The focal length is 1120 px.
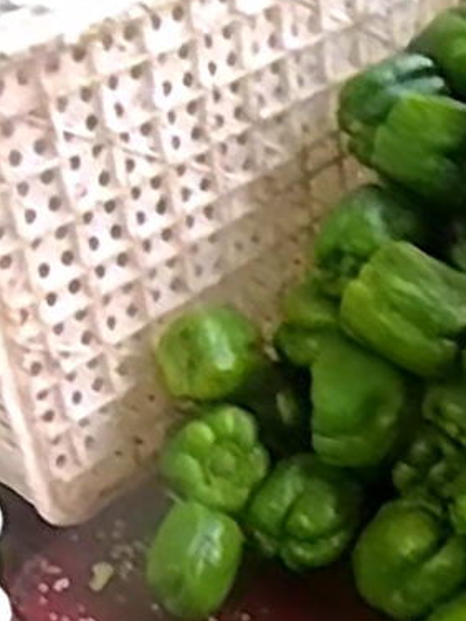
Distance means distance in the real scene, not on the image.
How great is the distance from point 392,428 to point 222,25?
292 mm

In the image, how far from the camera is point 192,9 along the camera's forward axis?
2.422 feet

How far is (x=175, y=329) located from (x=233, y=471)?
107mm

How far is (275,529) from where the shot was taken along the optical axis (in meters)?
0.73

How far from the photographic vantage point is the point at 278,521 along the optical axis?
0.73m

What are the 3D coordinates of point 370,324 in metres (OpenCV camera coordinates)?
(0.087, 0.009, 0.705)

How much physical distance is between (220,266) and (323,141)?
0.447 ft

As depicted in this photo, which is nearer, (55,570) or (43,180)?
(43,180)

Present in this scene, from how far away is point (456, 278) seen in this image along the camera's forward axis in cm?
70.0

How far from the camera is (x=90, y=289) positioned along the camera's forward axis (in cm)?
73.0

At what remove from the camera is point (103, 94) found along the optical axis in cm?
69.9

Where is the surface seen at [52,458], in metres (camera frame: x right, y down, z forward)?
(-0.122, 0.100, 0.744)

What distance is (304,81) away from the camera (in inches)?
32.98

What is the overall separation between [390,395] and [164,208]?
19.8cm

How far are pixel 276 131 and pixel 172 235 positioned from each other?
122 mm

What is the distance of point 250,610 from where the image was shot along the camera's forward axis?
71.6cm

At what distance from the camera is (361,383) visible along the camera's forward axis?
70.9 cm

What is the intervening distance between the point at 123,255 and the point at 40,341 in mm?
83

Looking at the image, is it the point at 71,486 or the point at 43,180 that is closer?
the point at 43,180

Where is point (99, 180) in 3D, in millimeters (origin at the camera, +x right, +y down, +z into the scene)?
(-85, -82, 717)
